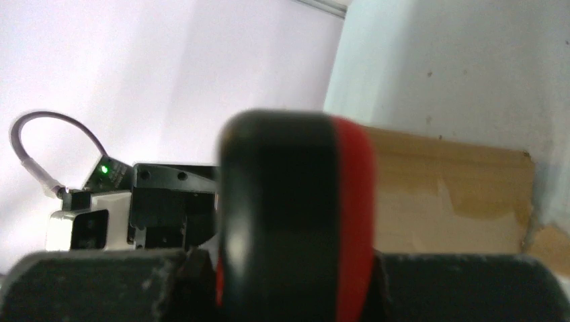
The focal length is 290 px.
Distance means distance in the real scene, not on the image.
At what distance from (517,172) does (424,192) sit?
0.336 feet

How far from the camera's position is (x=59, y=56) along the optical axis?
78.2cm

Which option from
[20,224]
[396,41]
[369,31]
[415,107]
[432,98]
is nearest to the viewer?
[432,98]

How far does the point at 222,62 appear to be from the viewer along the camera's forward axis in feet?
2.87

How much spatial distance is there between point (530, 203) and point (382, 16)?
522mm

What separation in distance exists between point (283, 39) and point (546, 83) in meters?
0.78

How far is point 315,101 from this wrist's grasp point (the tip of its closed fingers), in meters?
0.82

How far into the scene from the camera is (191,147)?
2.824 ft

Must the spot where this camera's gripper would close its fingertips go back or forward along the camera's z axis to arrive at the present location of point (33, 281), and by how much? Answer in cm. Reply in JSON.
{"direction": "back", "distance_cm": 10.6}

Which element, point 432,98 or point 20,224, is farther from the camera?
point 20,224

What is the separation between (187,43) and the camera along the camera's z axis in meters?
0.85

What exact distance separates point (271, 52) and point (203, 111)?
0.922ft

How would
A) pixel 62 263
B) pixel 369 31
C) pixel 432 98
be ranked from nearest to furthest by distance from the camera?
pixel 62 263 → pixel 432 98 → pixel 369 31

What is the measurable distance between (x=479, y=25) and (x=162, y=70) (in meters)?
0.78

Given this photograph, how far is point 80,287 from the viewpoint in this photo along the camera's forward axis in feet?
0.16

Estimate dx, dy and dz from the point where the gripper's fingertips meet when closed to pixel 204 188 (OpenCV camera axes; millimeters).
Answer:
(-76, 7, 117)

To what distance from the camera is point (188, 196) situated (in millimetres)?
277

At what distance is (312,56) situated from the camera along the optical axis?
3.056ft

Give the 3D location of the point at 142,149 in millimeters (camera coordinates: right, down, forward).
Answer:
(-421, -35, 833)

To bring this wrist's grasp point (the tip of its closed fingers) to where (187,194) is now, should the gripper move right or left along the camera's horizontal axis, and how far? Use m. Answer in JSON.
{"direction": "left", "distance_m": 0.094}

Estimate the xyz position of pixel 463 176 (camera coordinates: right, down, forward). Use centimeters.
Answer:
(12.4, 1.0, 20.2)

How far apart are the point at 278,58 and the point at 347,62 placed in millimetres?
244

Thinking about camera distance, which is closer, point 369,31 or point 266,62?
point 369,31

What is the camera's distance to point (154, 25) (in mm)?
831

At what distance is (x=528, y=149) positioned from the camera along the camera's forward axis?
0.807 feet

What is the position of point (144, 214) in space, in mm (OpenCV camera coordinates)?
(-134, 50, 269)

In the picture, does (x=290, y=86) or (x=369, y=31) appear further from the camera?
(x=290, y=86)
